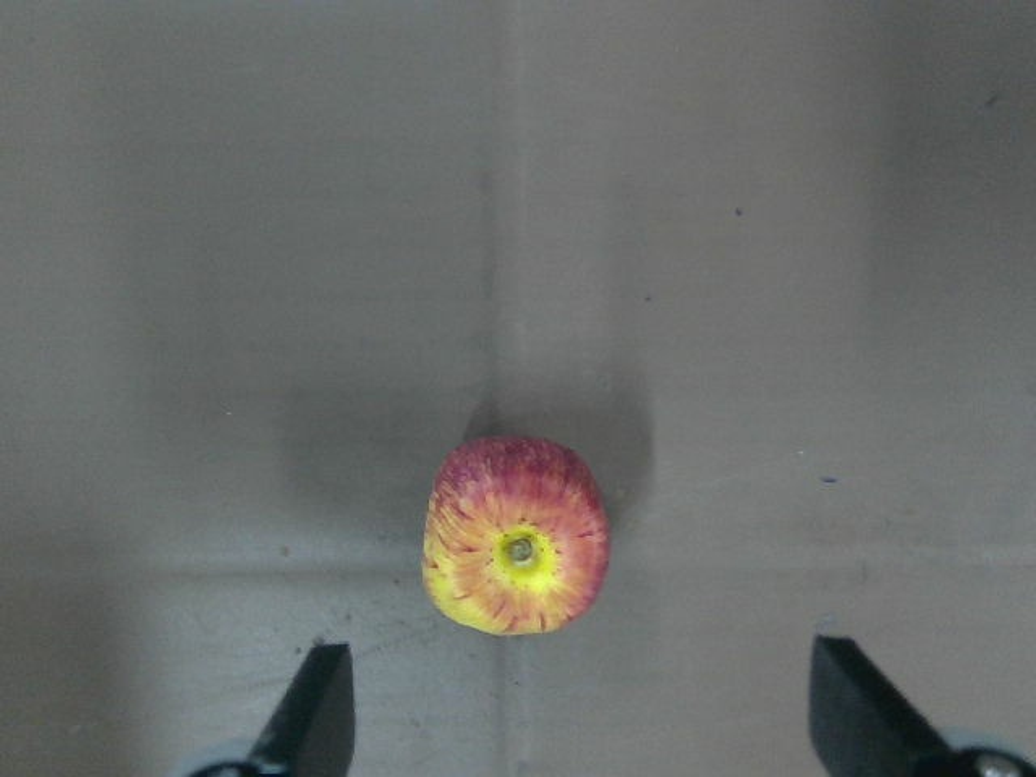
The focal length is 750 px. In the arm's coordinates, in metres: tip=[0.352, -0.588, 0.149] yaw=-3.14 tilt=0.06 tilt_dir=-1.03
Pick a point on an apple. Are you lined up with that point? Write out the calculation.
Apple: pixel (515, 536)
Where the gripper would land: (568, 558)
Offset right in the picture ≈ -0.017 m
Offset up in the picture ≈ 0.007 m
Picture right, in the arm's axes = (cos(yaw), sin(yaw)) = (cos(-3.14), sin(-3.14)) = (-1.000, -0.002)
Picture up, in the arm's axes = (-sin(yaw), cos(yaw)) = (0.002, -1.000)
Move = offset right × picture right + offset up × picture up = -0.017 × (-1.000, -0.002) + 0.007 × (0.002, -1.000) = (0.017, -0.007) m
New position = tip + move = (0.352, -0.588) + (0.017, -0.007) = (0.369, -0.595) m
Distance to move = √(0.017² + (-0.007)²) = 0.018 m
Lined up (within 0.02 m)? 0.018 < 0.02, so yes
